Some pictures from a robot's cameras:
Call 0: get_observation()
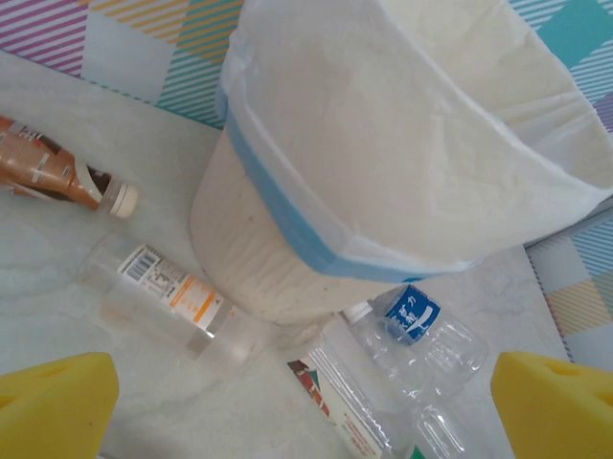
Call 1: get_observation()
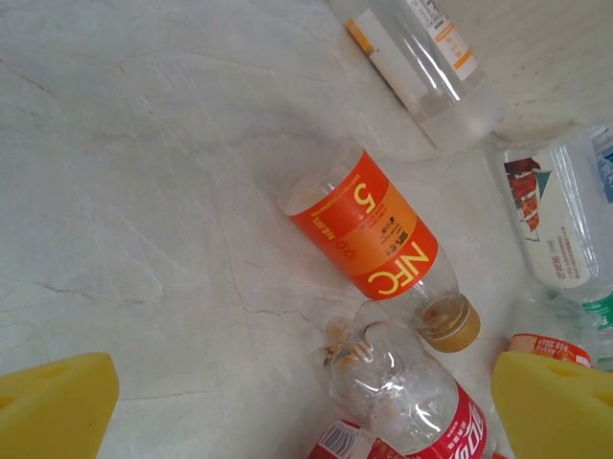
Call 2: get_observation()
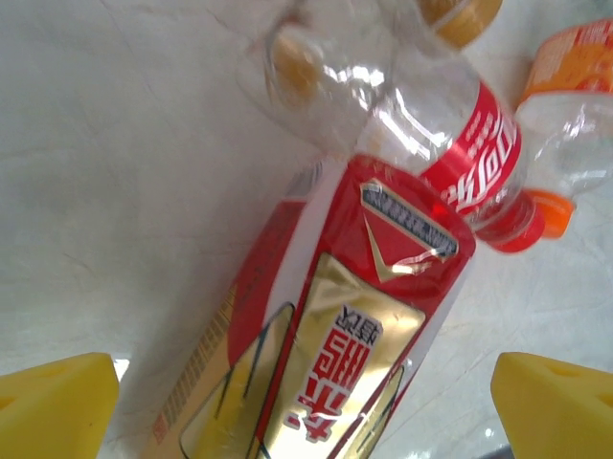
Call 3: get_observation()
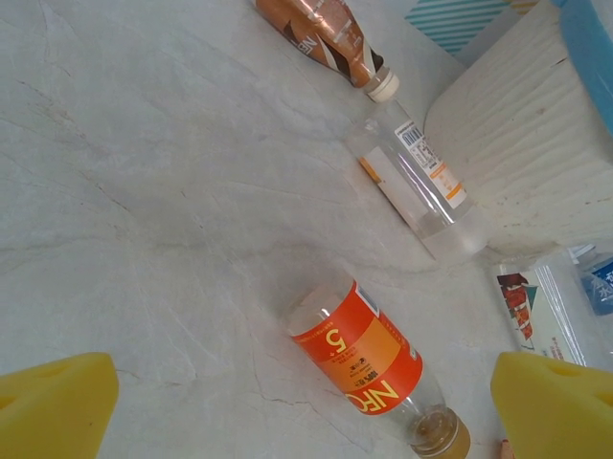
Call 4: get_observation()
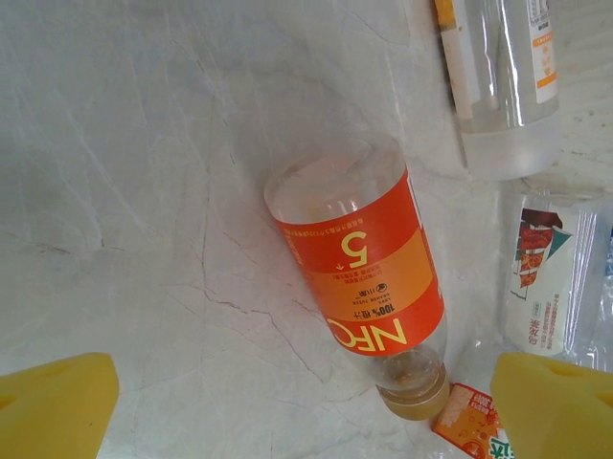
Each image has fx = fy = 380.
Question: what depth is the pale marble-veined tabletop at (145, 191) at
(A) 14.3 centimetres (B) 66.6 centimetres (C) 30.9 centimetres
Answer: A

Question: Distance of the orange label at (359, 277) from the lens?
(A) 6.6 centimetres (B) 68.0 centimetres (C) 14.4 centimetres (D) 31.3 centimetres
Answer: C

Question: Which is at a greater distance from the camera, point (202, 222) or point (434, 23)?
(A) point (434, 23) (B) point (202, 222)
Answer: A

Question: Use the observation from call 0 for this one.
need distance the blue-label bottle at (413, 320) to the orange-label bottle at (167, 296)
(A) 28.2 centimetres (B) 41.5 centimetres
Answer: A

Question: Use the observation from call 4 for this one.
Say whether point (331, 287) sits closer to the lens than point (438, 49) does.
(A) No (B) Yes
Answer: B

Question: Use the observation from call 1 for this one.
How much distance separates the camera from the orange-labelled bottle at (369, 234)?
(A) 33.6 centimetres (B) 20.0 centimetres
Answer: B

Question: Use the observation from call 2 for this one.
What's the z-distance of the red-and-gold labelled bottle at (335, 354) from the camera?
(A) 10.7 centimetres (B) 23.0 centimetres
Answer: A

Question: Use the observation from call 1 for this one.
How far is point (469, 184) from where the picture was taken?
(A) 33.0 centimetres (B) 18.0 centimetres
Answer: A

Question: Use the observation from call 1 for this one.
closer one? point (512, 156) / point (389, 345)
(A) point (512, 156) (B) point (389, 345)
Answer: B

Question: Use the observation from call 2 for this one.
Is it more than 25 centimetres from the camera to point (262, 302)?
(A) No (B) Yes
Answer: A

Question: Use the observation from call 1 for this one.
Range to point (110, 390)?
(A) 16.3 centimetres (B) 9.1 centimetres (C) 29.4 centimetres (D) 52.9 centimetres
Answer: B

